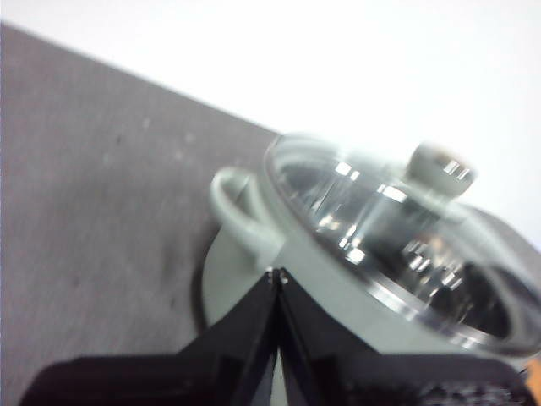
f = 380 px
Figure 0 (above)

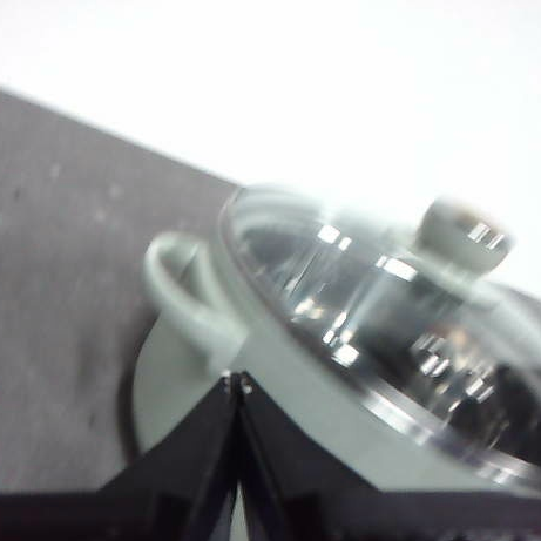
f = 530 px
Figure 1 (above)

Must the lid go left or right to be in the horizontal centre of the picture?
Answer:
left
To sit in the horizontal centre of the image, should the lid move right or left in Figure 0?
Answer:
left
